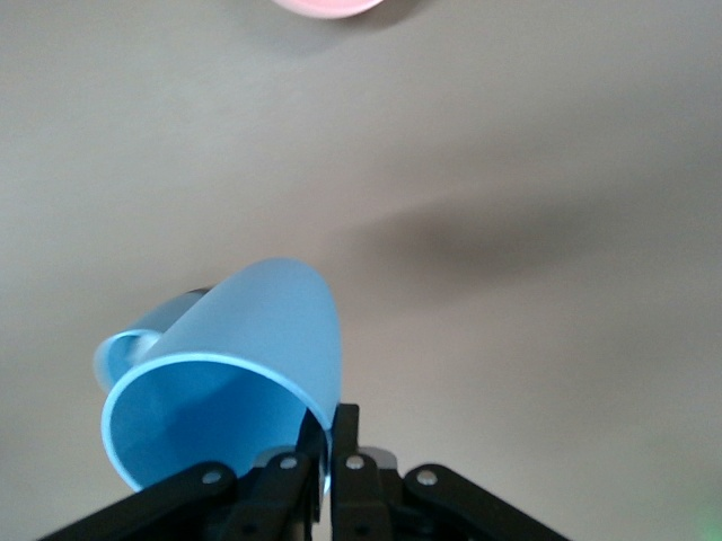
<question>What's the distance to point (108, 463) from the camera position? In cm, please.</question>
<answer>52.7 cm</answer>
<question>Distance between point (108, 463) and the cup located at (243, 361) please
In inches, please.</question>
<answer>20.8 in</answer>
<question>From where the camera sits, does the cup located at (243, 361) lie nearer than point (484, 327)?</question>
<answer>yes</answer>
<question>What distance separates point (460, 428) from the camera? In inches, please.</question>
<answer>18.7 in</answer>
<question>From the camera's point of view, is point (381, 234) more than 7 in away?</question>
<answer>yes</answer>
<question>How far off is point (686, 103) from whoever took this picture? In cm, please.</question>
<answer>34.4 cm</answer>
